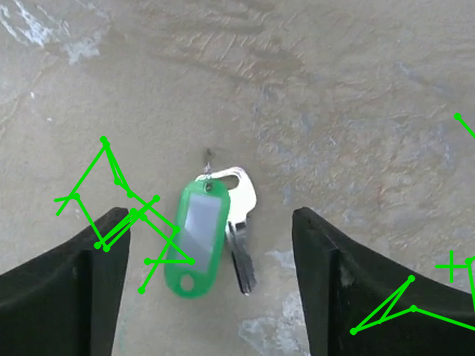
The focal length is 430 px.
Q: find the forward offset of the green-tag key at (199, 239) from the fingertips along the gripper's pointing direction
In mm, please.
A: 10 millimetres
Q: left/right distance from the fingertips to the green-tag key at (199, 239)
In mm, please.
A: left: 5 millimetres
